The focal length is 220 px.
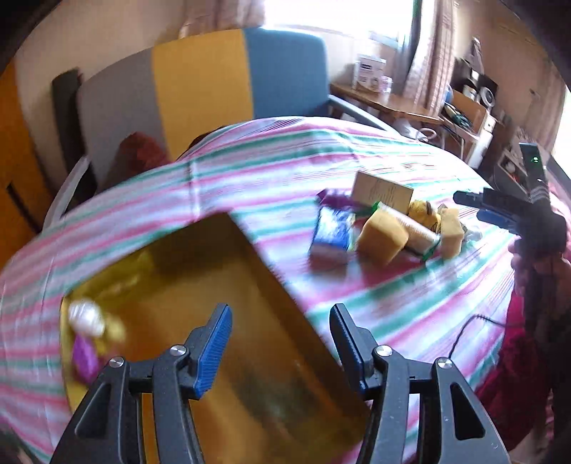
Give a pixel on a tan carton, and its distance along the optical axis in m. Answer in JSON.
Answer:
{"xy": [384, 195], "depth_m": 0.305}

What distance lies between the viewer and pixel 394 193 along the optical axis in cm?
30.0

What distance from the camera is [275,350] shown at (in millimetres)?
207

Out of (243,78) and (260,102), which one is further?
(260,102)

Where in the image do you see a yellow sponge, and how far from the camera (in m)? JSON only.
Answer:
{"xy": [382, 236], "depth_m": 0.240}

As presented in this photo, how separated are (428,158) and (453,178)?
0.318ft

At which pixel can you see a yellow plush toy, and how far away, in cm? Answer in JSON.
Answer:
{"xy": [423, 212], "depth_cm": 28.8}

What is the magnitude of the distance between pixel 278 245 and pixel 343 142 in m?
0.321

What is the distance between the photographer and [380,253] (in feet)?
0.837

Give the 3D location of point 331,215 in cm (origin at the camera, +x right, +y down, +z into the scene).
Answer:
(6.9, -4.7, 29.5)

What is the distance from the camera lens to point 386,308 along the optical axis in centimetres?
23.6

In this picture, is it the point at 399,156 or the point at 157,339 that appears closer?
the point at 157,339

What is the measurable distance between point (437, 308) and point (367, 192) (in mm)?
201

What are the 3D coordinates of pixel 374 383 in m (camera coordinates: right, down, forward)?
(0.033, 0.047, 0.062)

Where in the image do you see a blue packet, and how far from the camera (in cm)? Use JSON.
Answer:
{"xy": [330, 232], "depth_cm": 27.3}

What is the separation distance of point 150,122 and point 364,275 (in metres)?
0.908

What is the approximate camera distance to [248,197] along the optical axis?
0.350m

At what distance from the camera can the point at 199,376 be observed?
0.065 m

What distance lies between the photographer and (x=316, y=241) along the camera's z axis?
0.864 feet

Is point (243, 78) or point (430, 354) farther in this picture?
point (243, 78)

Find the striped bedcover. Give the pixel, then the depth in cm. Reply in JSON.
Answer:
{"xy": [278, 171], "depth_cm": 39.8}

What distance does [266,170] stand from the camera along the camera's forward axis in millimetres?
399

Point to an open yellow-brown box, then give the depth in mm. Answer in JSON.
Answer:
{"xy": [250, 321], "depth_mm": 226}
